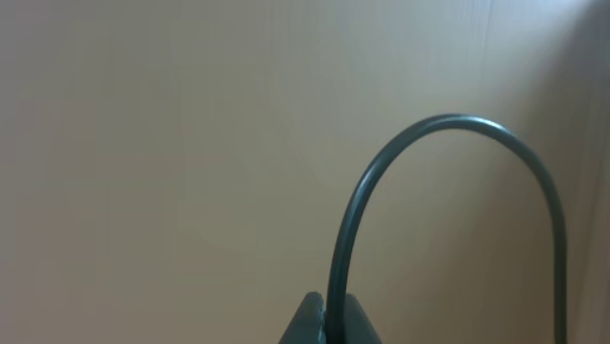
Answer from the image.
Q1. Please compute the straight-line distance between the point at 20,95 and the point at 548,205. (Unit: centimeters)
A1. 52.6cm

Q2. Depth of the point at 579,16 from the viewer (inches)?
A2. 18.8in

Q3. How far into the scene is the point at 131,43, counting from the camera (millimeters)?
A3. 288mm

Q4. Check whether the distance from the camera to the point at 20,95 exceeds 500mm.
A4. Nope

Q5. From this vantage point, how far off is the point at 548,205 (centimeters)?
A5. 47.0cm

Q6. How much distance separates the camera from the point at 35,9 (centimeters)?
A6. 26.5cm

